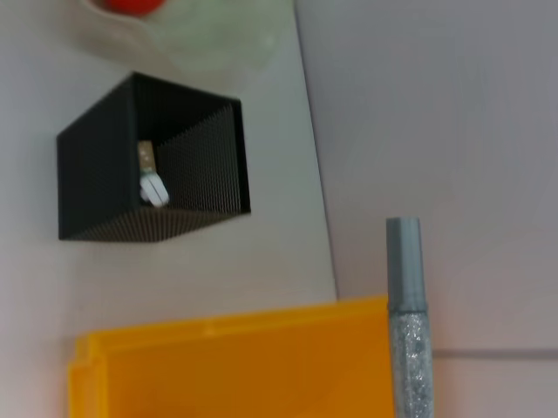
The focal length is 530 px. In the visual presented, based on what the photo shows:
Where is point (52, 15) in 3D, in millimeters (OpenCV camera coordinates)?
(-160, -135, 367)

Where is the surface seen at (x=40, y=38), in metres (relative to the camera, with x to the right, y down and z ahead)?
(-0.164, -0.115, 0.358)

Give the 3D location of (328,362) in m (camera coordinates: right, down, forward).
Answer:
(0.036, 0.126, 0.435)

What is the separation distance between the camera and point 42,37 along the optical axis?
0.359m

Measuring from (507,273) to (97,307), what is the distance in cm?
28.1

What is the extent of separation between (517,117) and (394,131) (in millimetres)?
104

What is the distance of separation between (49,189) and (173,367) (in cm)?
14.4

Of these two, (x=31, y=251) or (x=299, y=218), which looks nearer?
(x=31, y=251)

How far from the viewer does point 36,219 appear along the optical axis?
33.0 centimetres

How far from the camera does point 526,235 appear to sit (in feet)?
1.203

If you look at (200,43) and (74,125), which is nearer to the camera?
(74,125)

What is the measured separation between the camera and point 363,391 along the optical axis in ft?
1.392

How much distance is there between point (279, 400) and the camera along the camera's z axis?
418 mm

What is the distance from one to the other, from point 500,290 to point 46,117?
1.093ft

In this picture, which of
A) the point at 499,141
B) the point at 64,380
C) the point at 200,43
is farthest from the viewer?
the point at 200,43

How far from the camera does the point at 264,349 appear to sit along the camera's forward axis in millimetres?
419

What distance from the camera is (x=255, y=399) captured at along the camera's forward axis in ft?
1.330

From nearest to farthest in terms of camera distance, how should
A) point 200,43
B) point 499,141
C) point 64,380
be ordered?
point 64,380 → point 499,141 → point 200,43

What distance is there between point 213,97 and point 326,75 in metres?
0.224

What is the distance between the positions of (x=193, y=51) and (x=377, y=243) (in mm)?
226

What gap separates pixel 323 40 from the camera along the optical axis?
50.9 cm

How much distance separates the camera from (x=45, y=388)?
12.35 inches

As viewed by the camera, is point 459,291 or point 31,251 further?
point 459,291
